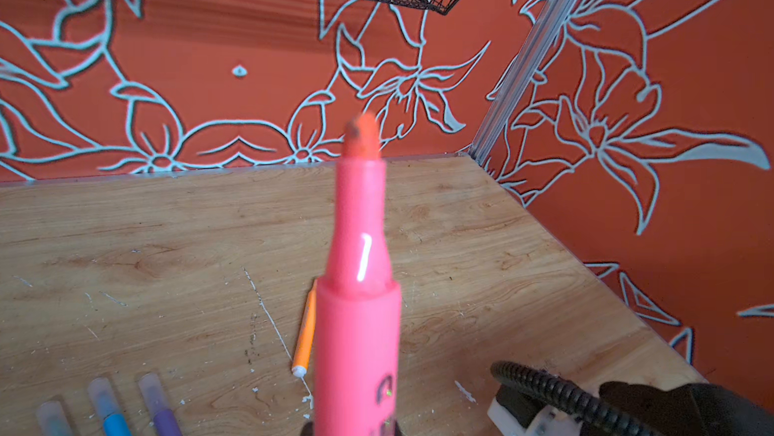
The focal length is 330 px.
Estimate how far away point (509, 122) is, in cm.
76.3
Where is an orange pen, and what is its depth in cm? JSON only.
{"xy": [303, 345], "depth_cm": 35.5}
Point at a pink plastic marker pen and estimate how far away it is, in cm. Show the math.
Location: (359, 293)
Edges: (316, 329), (399, 332)
Span in pixels = √((399 − 316)² + (332 − 329)²) = 83 px
True span ≈ 1.4 cm
Distance from the camera = focal length × true span ÷ span in pixels = 330 × 1.4 ÷ 83 = 5.6 cm
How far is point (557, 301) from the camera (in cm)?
51.8
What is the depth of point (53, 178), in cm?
46.1
